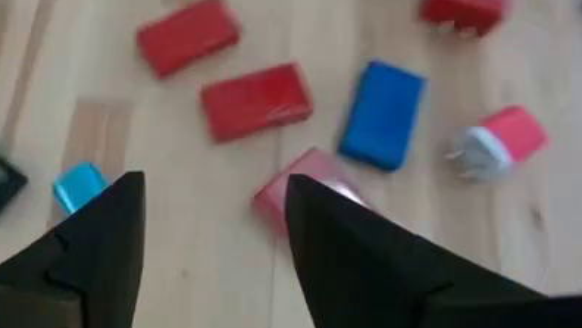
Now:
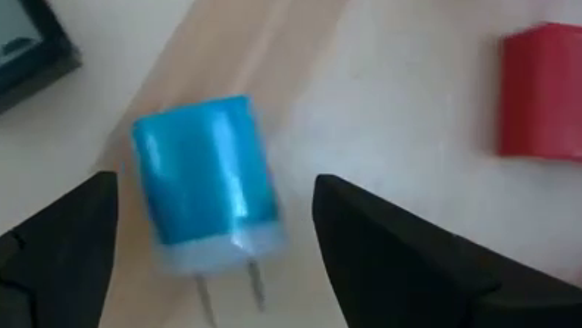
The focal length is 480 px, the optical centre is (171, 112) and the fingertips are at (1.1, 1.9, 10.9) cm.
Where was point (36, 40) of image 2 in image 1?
[4, 176]
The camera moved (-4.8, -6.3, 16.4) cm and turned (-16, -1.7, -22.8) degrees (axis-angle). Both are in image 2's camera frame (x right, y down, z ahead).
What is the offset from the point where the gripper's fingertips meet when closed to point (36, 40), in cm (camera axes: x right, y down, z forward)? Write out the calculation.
Match in image 1: (4, 176)
Lens distortion: small
Corrected for the turn = (4, 176) rotated by (16, 1.7, 22.8) degrees = (31, -23)
Shift in y = -23 − 40 = -63 px
Pixels from centre = -23 − 112 = -135 px
Depth = (focal length × move down − pixels from centre × move ahead) ÷ shift = (480 × (-6.3) − (-135) × 16.4) ÷ (-63) = (-3024 − (-2214)) ÷ (-63) = -810 ÷ (-63) = 12.9 cm
Right of the camera = (x − centre x) × depth ÷ focal length = (36 − 171) × 12.9 ÷ 480 = -3.6 cm
Down from the camera = (y − centre y) × depth ÷ focal length = (40 − 112) × 12.9 ÷ 480 = -1.9 cm
Offset = (right, down, depth) − fingertips = (-3.6, -1.9, 12.9) − (1.1, 1.9, 10.9) = (-4.7, -3.8, 2.0) cm
Would the fingertips close on that exact spot? no
